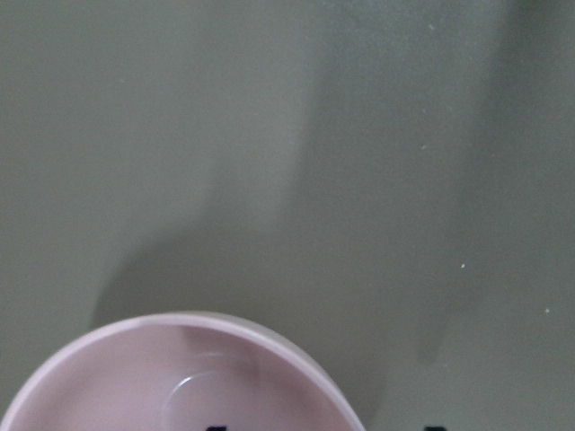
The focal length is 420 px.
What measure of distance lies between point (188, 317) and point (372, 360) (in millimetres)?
91

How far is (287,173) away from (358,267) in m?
0.05

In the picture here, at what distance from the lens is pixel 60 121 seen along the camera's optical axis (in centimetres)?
19.1

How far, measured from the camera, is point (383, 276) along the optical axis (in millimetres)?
180

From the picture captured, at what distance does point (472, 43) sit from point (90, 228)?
0.19 m

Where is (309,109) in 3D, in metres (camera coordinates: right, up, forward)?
(0.009, 0.046, 0.180)

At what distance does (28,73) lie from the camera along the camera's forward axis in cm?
19.2

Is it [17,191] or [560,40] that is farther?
[17,191]

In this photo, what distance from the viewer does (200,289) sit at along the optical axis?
0.618 ft

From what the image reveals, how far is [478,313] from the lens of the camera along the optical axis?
17.7 centimetres

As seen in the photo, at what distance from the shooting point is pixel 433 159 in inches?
6.94

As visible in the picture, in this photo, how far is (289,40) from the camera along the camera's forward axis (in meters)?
0.18

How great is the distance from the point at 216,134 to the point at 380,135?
0.07 metres

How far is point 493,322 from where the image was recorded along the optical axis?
0.18m

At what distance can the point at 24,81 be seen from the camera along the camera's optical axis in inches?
7.58

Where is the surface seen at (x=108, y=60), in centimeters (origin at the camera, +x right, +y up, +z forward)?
(-8.2, 7.0, 18.8)

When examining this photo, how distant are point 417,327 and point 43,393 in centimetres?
14.2

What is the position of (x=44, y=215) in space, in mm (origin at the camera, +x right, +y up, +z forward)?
(-114, -1, 194)
